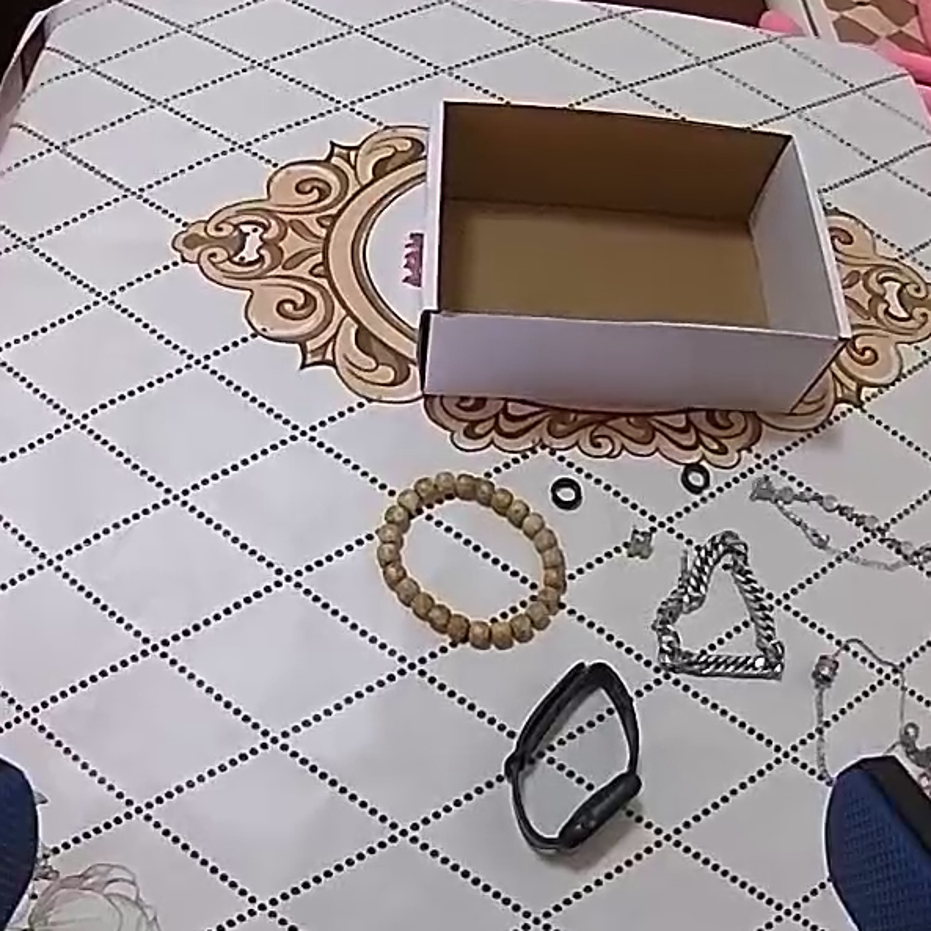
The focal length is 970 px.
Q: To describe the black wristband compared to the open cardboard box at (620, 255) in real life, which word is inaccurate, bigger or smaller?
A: Bigger.
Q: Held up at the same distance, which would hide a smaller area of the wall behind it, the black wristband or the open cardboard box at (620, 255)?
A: The black wristband.
